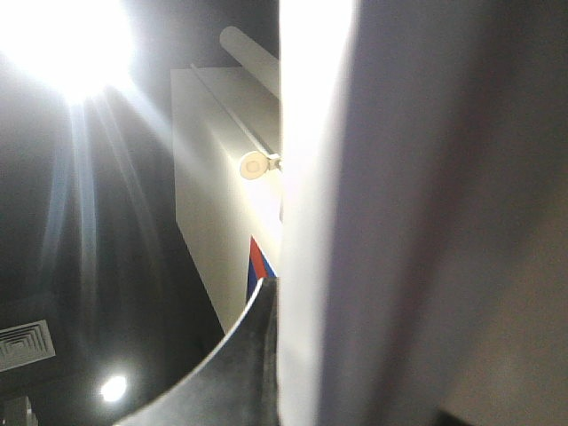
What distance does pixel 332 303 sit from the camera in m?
0.134

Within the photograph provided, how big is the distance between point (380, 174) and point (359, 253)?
0.044ft

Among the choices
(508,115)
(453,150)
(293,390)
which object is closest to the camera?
(453,150)

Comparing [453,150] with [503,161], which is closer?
[453,150]

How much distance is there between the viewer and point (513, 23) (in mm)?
78

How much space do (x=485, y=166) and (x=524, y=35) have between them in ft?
0.105

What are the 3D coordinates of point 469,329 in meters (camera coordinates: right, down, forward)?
(0.060, 0.042, 0.143)

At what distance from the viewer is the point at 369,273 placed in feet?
0.245

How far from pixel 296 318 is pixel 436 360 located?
3.0 centimetres

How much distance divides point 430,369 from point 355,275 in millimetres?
24

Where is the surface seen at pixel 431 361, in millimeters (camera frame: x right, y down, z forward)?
(27, 29, 80)

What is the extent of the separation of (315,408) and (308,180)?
0.115ft

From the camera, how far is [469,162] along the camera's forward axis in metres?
0.070

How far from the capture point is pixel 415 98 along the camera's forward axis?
0.062 m

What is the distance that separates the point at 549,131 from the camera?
8.1cm

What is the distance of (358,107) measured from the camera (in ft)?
0.198

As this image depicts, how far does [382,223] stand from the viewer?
0.070m

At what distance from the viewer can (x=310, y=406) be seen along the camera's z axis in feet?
0.231

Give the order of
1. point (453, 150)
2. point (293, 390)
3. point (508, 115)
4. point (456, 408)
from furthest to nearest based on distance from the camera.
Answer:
1. point (456, 408)
2. point (293, 390)
3. point (508, 115)
4. point (453, 150)

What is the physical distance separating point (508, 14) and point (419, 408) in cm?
6.2

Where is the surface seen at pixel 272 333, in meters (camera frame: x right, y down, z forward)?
(-0.002, 0.026, 0.086)

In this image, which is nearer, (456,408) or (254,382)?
(254,382)
